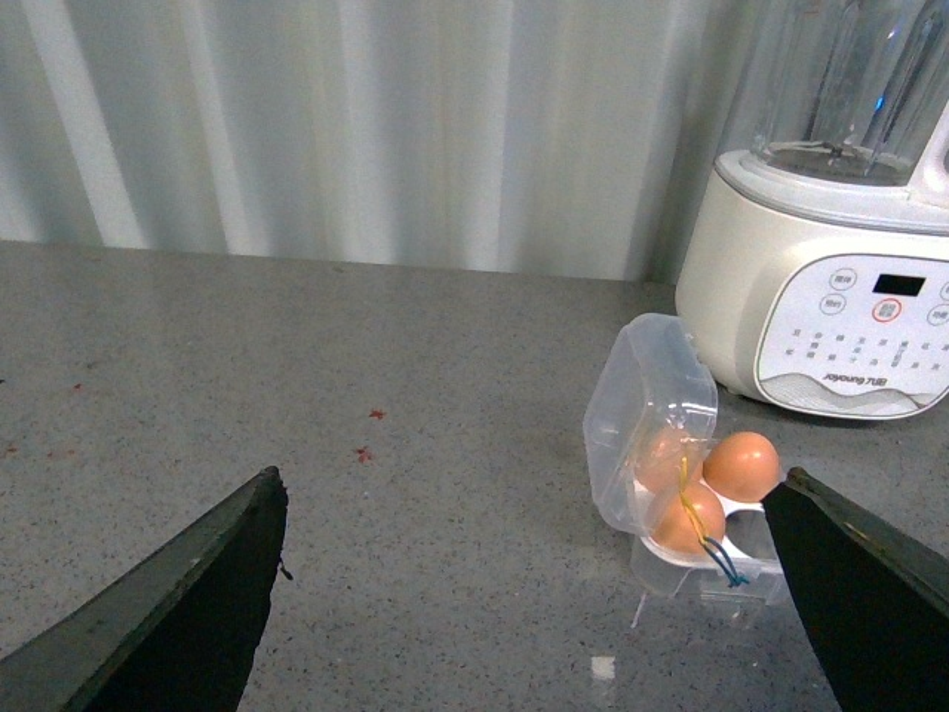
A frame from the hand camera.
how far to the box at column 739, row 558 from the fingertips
25.7 cm
